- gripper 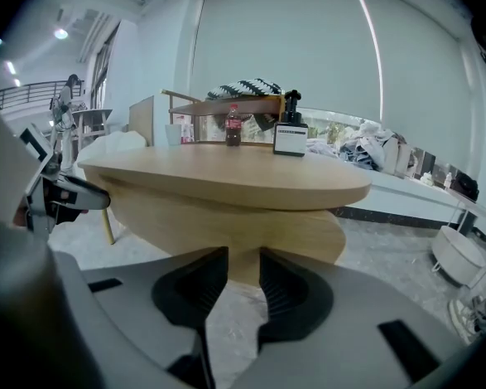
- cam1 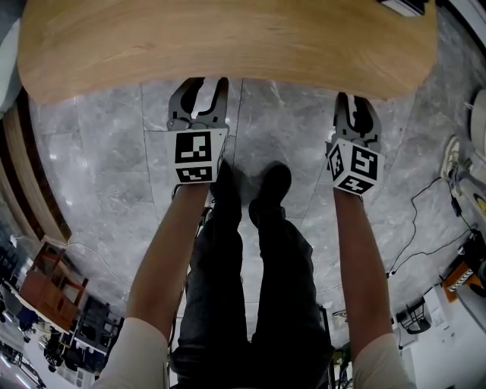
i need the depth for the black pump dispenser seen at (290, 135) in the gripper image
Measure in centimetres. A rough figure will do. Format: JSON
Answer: {"value_cm": 22}
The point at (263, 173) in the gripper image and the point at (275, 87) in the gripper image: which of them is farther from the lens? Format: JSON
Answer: {"value": "point at (275, 87) in the gripper image"}
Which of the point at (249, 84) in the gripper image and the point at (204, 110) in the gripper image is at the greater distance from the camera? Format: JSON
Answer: {"value": "point at (204, 110) in the gripper image"}
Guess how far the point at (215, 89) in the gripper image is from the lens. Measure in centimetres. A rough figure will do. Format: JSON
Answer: {"value_cm": 48}
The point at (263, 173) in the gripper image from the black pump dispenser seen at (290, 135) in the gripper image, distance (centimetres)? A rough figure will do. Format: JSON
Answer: {"value_cm": 16}
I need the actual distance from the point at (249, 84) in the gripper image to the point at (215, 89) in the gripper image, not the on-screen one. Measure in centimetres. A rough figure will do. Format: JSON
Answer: {"value_cm": 17}
